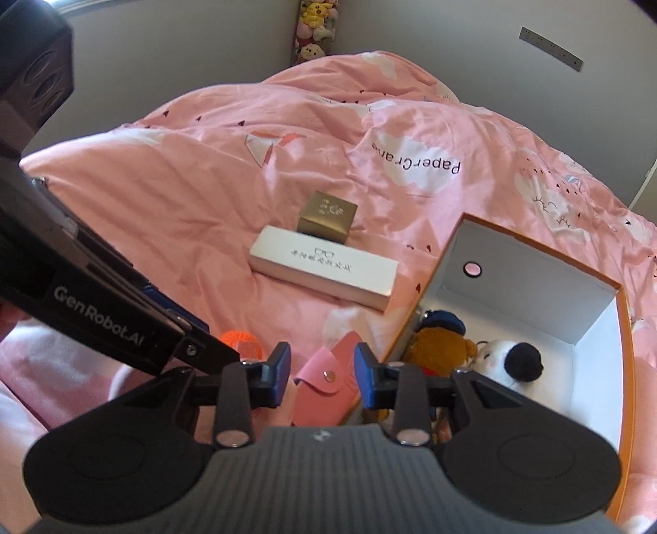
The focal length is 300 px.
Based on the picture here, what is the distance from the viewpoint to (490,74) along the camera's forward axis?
1.39 meters

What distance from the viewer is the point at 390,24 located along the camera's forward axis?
1475 millimetres

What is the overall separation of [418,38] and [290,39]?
86.4 centimetres

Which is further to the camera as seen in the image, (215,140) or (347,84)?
(347,84)

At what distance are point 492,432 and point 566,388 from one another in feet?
1.10

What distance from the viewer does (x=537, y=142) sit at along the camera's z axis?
33.47 inches

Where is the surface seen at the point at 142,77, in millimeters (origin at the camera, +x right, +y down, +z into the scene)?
(-829, -907, 1004)

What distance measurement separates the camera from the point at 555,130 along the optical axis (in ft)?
4.46

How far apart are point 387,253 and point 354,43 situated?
206.1cm

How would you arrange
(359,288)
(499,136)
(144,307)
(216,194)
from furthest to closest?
(499,136)
(216,194)
(359,288)
(144,307)

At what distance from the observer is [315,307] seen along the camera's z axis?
30.8 centimetres

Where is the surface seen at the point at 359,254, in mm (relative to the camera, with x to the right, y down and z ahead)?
(39, -23, 333)

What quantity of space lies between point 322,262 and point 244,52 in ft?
5.83

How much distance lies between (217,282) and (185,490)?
27.1cm

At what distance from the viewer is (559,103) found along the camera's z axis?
1237 mm

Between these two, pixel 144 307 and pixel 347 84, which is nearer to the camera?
pixel 144 307

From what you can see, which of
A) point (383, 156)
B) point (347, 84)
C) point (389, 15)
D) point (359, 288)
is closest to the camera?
point (359, 288)

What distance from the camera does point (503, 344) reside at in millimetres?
234

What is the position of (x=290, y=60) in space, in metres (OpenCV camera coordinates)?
(-0.241, -1.540, 1.794)

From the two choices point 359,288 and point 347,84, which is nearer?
point 359,288

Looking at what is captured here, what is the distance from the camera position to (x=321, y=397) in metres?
0.23

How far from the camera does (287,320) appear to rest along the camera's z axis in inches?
11.60

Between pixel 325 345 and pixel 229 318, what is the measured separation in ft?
0.31
